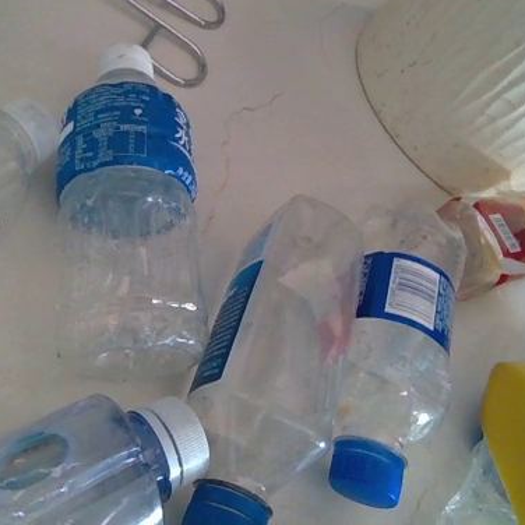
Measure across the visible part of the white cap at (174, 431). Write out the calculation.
Physical size ≈ 3.0 cm
Endpoints: (160, 400), (196, 478)
Size in the image = √((196 − 160)² + (478 − 400)²) = 86 px
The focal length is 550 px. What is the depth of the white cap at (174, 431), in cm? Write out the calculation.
Depth = focal length × physical size / size in the image = 550 × 3.0 / 86 = 19.2 cm
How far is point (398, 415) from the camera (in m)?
0.244
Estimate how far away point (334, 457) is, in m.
0.240
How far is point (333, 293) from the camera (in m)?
0.248
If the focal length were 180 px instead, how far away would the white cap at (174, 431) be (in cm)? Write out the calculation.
Depth = focal length × physical size / size in the image = 180 × 3.0 / 86 = 6.3 cm
